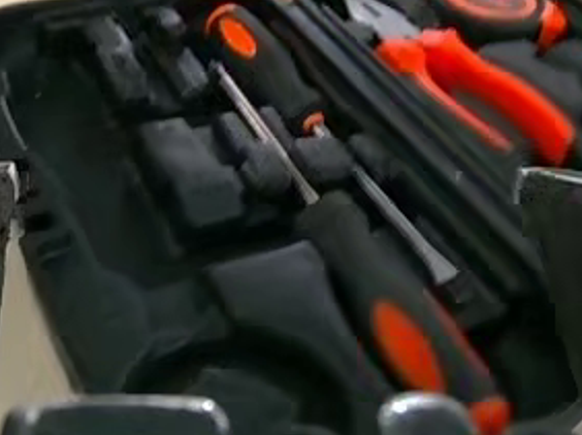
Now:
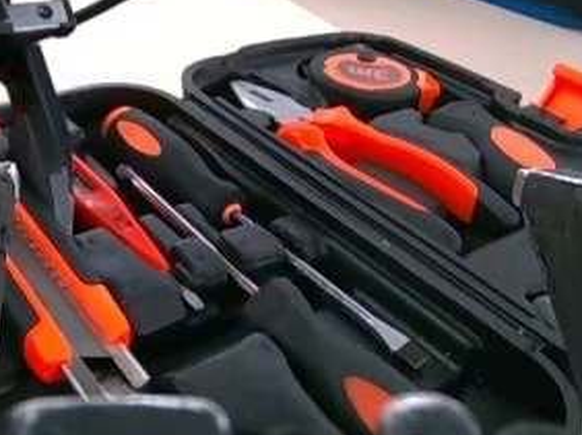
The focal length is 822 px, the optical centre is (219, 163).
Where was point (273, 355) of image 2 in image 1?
[314, 265]
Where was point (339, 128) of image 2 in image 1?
[442, 52]
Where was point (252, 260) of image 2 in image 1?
[320, 171]
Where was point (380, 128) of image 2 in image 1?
[487, 58]
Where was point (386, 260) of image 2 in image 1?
[454, 191]
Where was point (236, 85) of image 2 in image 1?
out of view
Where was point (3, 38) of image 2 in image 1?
moved
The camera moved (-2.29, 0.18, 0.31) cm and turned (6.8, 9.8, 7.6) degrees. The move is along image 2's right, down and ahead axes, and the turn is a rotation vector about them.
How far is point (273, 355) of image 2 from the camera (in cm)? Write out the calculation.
In image 1: (314, 265)
Lens distortion: small
Corrected for the turn = (314, 265) rotated by (-6.8, -9.8, -7.6) degrees = (193, 361)
Parallax in x = 193 - 273 = -80 px
Pixels from centre = 193 - 219 = -26 px
Depth = (focal length * move right - pixels from centre * move ahead) / parallax = (822 * (-2.29) - (-26) * 0.31) / (-80) = (-1882.38 - (-8.06)) / (-80) = -1874.32 / (-80) = 23.4 cm
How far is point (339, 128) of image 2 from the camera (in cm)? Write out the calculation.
In image 1: (442, 52)
Lens distortion: small
Corrected for the turn = (442, 52) rotated by (-6.8, -9.8, -7.6) degrees = (286, 134)
Parallax in x = 286 - 339 = -53 px
Pixels from centre = 286 - 219 = 67 px
Depth = (focal length * move right - pixels from centre * move ahead) / parallax = (822 * (-2.29) - 67 * 0.31) / (-53) = (-1882.38 - 20.77) / (-53) = -1903.15 / (-53) = 35.9 cm
